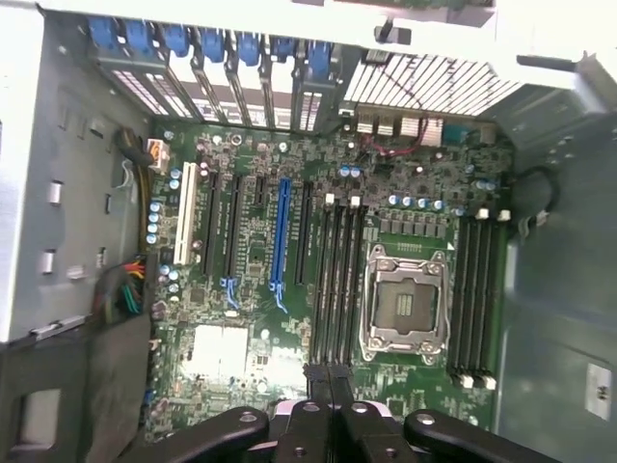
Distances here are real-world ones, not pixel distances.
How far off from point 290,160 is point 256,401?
21.4 centimetres

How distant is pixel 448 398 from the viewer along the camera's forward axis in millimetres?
341

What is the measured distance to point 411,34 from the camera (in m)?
0.19

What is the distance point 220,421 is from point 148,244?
26.7 centimetres

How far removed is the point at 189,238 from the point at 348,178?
0.15m

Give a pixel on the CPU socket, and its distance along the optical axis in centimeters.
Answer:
[405,306], 33.8 centimeters

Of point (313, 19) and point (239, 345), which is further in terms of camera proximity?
point (239, 345)

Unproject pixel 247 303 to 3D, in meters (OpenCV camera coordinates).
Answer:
(-0.053, 0.059, 0.332)

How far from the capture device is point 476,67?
0.708 feet

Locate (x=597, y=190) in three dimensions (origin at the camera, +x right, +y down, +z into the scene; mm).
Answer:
(192, -30, 249)

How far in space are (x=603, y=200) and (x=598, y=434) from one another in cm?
14.7

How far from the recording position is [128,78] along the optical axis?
0.25 m

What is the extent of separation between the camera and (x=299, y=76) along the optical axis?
0.756ft

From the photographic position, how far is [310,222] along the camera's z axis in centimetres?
33.6

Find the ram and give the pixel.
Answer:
[332, 299]

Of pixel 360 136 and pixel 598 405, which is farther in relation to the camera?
pixel 360 136

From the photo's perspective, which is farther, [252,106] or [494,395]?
[494,395]

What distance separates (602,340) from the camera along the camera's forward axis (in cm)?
23.5

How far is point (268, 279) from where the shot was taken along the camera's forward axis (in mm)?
333
